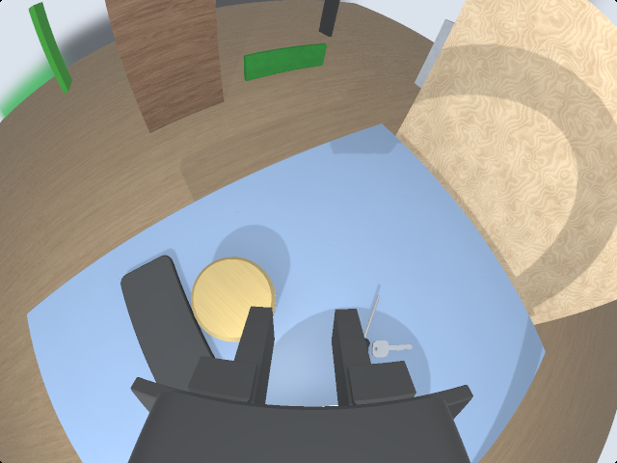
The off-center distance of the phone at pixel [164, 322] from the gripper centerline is 0.153m left.
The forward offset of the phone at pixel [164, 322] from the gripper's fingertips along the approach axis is 0.084m.
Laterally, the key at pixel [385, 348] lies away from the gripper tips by 0.090m right.
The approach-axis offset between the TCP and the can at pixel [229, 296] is 0.096m.
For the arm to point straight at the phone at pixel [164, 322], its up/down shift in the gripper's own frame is 0.091m down.
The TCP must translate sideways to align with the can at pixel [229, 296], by 0.072m left.
